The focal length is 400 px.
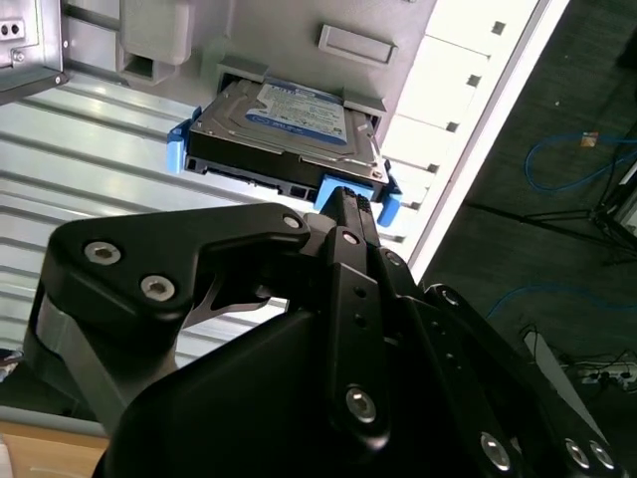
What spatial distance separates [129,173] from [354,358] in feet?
1.156

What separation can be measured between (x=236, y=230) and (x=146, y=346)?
37 mm

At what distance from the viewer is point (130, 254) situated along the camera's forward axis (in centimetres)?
7.8

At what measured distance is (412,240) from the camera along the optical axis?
399mm

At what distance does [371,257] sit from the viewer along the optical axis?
121 mm

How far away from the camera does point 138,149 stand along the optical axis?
353 millimetres

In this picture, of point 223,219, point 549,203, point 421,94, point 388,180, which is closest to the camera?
point 223,219

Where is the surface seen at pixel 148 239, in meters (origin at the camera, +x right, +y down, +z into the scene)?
(-0.036, 0.001, 0.084)

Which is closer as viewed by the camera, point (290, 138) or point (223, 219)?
point (223, 219)

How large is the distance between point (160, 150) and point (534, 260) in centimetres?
140.0

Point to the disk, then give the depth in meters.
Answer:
[289,125], 0.222 meters

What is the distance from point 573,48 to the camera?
1.038 metres

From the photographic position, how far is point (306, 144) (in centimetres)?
20.5

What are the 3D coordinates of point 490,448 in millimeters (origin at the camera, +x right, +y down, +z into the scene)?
(29, 35, 65)

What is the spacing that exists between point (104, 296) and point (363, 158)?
16.5 cm

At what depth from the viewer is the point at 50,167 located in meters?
0.364

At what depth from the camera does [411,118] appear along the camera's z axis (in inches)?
13.14

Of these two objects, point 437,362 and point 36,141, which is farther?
point 36,141
